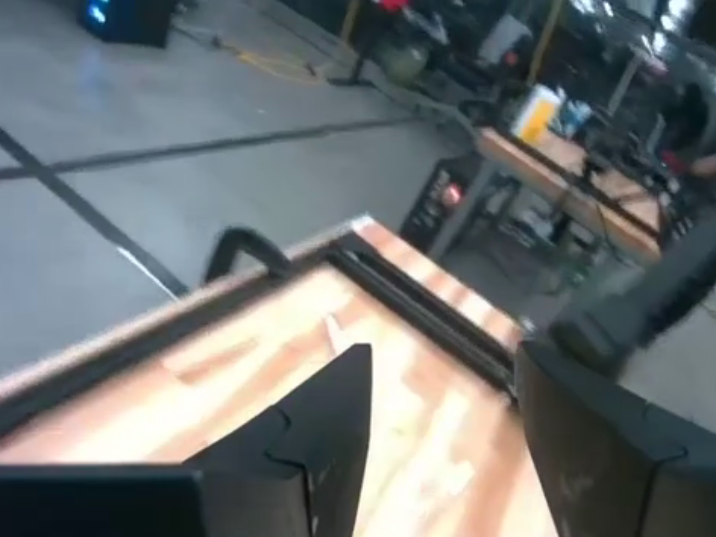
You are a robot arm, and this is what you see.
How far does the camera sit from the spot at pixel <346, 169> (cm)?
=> I'd estimate 305.8 cm.
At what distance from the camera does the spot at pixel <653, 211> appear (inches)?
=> Depth: 72.8 in.
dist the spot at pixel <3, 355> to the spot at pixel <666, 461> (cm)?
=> roughly 158.1 cm
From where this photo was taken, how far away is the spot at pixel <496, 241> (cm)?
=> It's 266.7 cm away.
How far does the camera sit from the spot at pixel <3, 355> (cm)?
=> The depth is 132.0 cm.
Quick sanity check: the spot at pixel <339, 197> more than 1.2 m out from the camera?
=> yes
